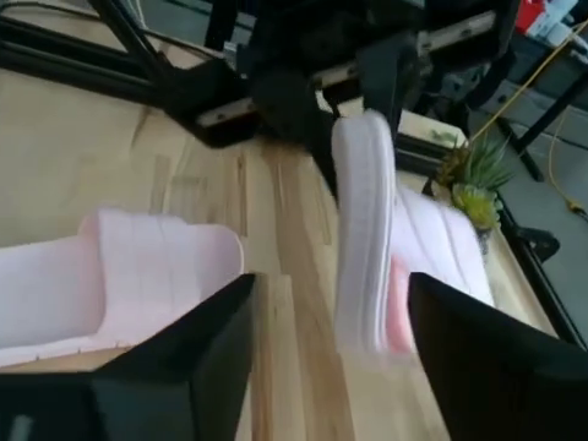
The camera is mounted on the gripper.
Check the photo: how much farther is the point at (14,21) than the point at (20,186)? Tell me briefly.
Roughly 10.6 cm farther from the camera.

